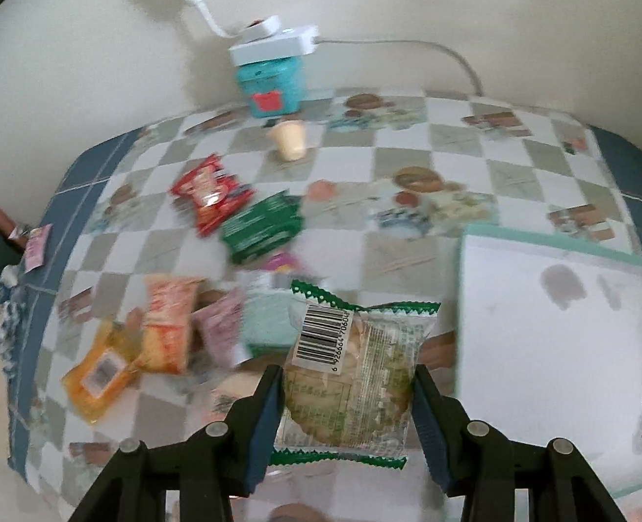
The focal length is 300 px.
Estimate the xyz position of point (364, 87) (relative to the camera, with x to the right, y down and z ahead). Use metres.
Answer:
(0.061, -0.273, 0.413)

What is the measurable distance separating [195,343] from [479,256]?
10.55 inches

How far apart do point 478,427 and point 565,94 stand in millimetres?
538

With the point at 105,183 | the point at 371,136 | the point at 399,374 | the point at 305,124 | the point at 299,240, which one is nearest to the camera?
the point at 399,374

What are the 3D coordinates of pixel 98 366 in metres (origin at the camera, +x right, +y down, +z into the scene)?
(-0.210, 0.089, 0.211)

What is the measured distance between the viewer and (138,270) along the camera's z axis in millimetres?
310

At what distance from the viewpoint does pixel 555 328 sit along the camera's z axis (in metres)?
0.197

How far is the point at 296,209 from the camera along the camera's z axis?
10.95 inches

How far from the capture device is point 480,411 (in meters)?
0.181

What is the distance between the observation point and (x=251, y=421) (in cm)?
7.5

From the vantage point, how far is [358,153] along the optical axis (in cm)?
33.5

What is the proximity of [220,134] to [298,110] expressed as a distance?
0.121 meters

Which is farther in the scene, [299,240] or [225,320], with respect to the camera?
[299,240]

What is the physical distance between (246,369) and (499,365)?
0.649ft

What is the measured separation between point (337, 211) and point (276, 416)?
0.232 metres

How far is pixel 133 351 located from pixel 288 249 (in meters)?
0.183

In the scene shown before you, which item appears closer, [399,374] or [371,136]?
[399,374]

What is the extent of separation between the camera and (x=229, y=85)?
436mm

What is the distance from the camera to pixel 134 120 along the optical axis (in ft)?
1.633

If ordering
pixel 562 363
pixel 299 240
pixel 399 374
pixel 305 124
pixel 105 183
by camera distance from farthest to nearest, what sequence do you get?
pixel 105 183 > pixel 305 124 > pixel 299 240 > pixel 562 363 > pixel 399 374

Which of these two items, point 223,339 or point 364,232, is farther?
point 364,232

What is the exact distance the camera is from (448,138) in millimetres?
330

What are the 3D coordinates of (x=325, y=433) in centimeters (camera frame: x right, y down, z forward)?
(0.1, 5.9, 9.1)
